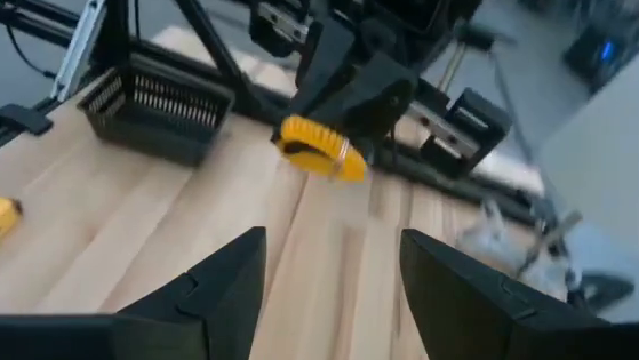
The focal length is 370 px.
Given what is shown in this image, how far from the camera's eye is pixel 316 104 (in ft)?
0.682

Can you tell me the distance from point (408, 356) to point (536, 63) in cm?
474.5

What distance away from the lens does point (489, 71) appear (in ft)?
11.760

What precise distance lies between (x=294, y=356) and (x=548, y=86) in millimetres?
4319

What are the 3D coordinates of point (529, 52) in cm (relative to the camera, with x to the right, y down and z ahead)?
(246.5, -150.2, 439.9)

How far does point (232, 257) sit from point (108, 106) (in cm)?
46.1

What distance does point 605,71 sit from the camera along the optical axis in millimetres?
4149

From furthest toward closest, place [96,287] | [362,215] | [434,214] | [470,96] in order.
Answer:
[434,214] > [362,215] > [96,287] > [470,96]

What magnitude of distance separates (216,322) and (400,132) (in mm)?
629

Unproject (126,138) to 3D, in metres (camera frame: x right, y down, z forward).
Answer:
(-0.229, -0.049, 0.430)

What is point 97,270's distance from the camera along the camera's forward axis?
0.341 m

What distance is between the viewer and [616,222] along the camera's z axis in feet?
1.115

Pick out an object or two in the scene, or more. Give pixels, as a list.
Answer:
- yellow coil band (317, 151)

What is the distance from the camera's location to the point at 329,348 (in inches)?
14.33

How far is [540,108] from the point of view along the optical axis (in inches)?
131.36

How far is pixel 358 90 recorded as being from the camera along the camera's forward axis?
8.21 inches

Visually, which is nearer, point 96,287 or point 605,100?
point 96,287

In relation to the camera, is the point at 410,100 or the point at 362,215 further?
the point at 362,215
